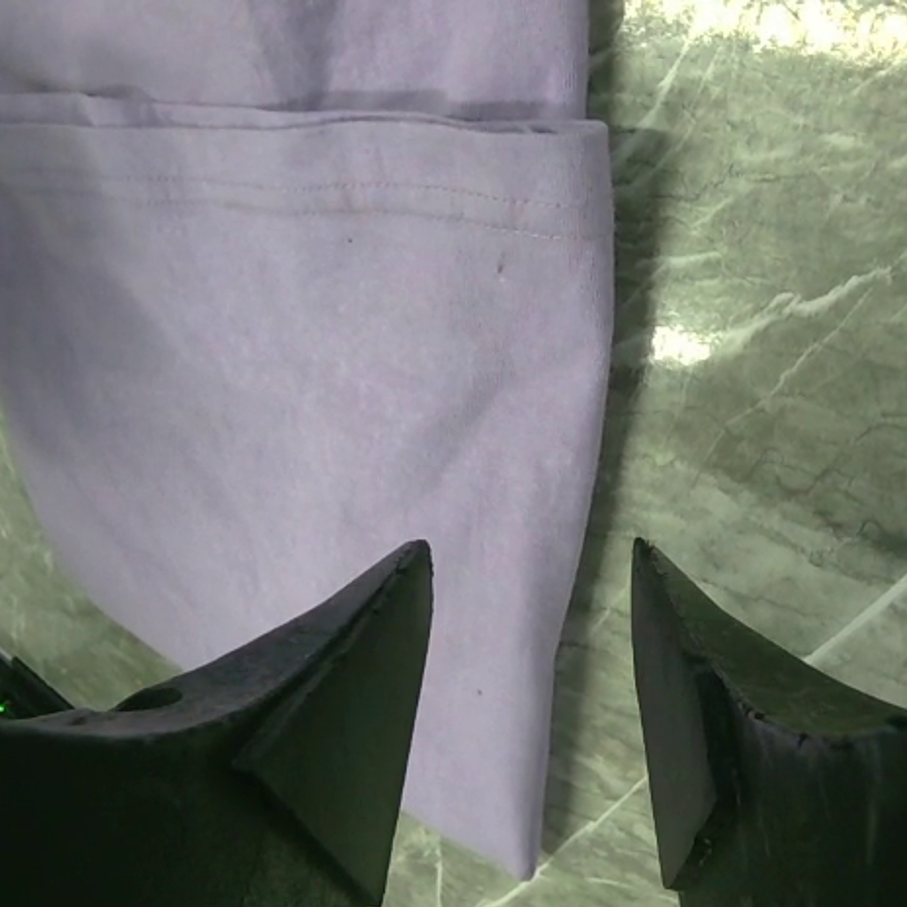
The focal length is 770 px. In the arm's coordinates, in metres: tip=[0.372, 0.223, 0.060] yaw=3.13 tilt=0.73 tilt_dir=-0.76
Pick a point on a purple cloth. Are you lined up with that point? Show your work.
Purple cloth: at (294, 323)
Spot straight below the gripper: (638, 481)
Offset right in the picture ≈ -0.095 m
Offset up in the picture ≈ 0.030 m
Picture right, in the arm's axes = (cos(yaw), sin(yaw)) = (cos(3.13), sin(3.13)) = (-1.000, 0.012)
Picture up, in the arm's axes = (-sin(yaw), cos(yaw)) = (-0.012, -1.000)
Move = offset right · picture right + offset up · picture up = -0.095 · (-1.000, 0.012) + 0.030 · (-0.012, -1.000) = (0.095, -0.031) m
New position = tip + move = (0.372, 0.223) + (0.095, -0.031) = (0.467, 0.192) m
Distance to move = √(0.095² + (-0.031)²) = 0.100 m
Lined up (within 0.02 m)? 0.100 ≥ 0.02, so no
